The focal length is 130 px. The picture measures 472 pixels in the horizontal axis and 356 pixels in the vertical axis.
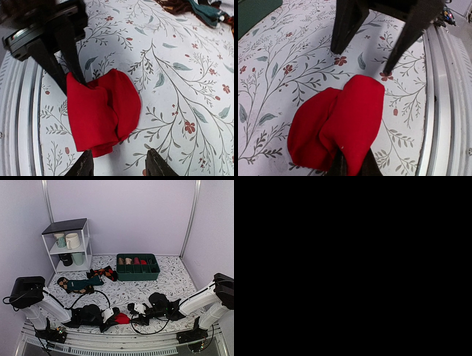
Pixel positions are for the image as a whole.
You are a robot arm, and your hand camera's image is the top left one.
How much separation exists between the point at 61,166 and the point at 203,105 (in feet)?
0.625

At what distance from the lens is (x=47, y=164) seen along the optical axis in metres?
0.122

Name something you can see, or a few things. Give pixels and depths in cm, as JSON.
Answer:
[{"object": "socks", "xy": [102, 108], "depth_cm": 12.4}]

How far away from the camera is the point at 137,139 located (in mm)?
133

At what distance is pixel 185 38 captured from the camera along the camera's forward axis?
0.205m

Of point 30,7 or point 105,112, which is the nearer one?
point 30,7

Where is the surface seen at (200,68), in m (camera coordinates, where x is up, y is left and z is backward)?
(0.030, -0.129, -0.172)

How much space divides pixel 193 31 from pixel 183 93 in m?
0.154

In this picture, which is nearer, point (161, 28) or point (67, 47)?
point (67, 47)

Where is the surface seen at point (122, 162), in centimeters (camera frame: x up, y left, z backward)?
(-7.9, -0.5, -12.2)

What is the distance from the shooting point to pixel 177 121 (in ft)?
0.454

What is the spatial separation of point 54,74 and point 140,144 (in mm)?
116

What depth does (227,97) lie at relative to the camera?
145mm

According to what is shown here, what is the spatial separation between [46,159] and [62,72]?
0.348ft

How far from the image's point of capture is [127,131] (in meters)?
0.130

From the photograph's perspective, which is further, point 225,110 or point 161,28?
point 161,28

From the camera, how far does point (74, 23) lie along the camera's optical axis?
0.135m

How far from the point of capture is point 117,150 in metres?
0.129
